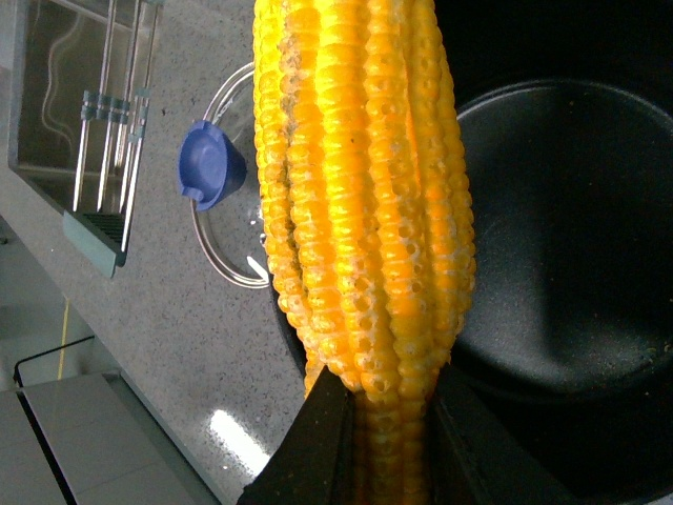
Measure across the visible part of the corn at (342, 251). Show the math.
Real size ~ 4.4 cm
Opposite edges: (267, 259), (473, 239)
Size in the image = sqrt((473 - 267)**2 + (259 - 239)**2) = 207 px
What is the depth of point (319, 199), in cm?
8.1
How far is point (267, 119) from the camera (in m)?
0.088
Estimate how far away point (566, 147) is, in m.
0.178
